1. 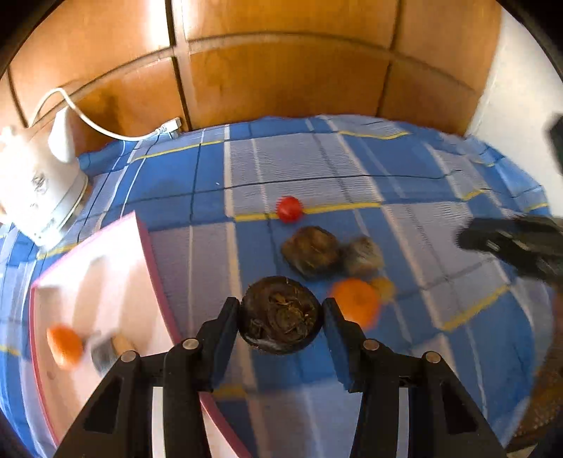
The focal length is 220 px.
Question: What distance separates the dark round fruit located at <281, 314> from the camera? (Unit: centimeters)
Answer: Approximately 9.7 centimeters

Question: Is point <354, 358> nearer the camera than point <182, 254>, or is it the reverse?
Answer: Point <354, 358>

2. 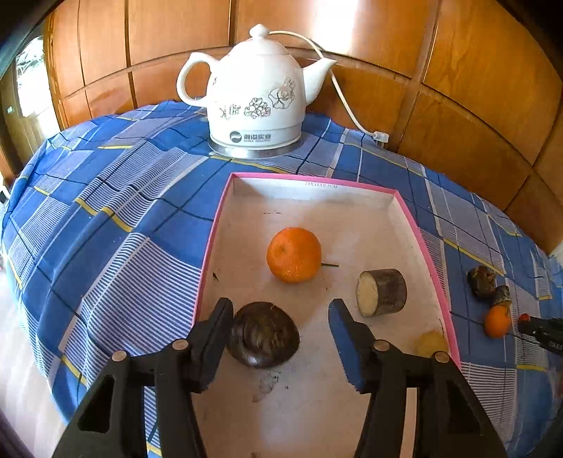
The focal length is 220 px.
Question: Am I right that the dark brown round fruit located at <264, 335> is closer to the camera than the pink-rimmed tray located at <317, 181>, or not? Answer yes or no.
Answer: Yes

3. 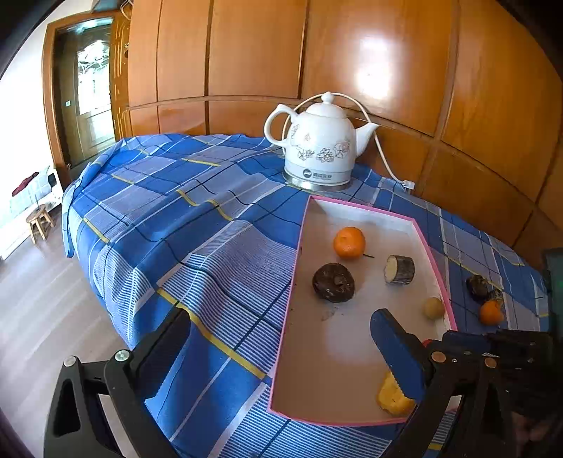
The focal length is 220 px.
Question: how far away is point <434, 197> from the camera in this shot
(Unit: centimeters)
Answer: Approximately 46.6 centimeters

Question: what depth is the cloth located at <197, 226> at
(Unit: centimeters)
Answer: Approximately 28.7 centimeters

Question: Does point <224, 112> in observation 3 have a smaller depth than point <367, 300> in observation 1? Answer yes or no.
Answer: No

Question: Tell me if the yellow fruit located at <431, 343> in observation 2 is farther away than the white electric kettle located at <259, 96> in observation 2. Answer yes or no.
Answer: No

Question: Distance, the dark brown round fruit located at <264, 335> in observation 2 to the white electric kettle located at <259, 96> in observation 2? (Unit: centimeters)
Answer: Approximately 25.6 centimeters

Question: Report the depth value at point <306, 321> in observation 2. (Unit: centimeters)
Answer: Approximately 15.2 centimeters

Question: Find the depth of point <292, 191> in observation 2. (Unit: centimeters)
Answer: Approximately 22.4 centimeters

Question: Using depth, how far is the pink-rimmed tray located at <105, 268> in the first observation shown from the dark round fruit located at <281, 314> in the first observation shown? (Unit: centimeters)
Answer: Approximately 19.4 centimeters

